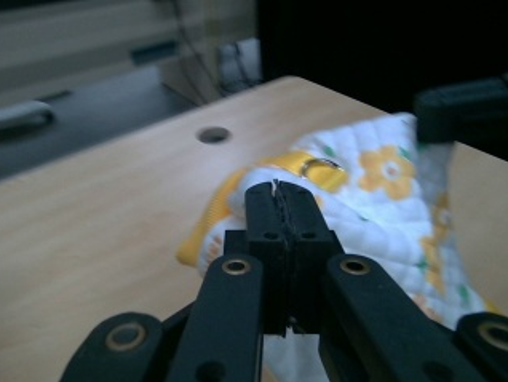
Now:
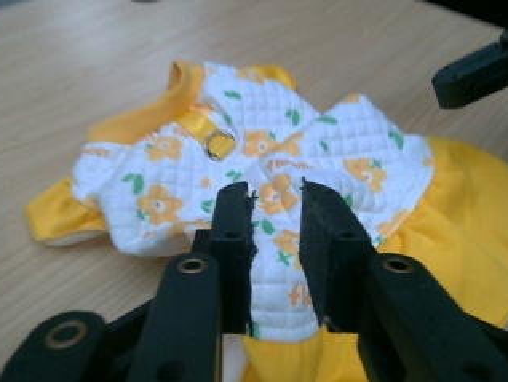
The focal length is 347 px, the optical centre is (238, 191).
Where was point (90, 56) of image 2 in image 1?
[165, 201]
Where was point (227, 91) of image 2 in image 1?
hidden
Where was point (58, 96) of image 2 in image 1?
[136, 244]
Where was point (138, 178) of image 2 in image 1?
hidden
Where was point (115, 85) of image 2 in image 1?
[186, 234]
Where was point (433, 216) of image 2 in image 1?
out of view
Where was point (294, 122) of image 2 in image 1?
hidden
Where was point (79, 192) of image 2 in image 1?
hidden
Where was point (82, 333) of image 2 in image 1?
on the gripper
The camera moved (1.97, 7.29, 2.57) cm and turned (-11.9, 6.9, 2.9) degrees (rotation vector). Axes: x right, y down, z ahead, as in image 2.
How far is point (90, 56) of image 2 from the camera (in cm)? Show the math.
Match in image 1: (165, 201)
Lens distortion: small
Without the rotation = (165, 201) rotated by (11.9, -6.9, -2.9) degrees = (117, 132)
Disparity in y = 132 - 56 = 76 px
Pixels from centre = 132 - 191 = -59 px
Depth = (focal length * move down - pixels from centre * move ahead) / disparity = (347 * 7.29 - (-59) * 2.57) / 76 = (2529.63 - (-151.63)) / 76 = 2681.26 / 76 = 35.3 cm
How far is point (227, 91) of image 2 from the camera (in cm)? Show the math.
Match in image 1: hidden, so can't triangulate
Estimated depth ~ 26.8 cm
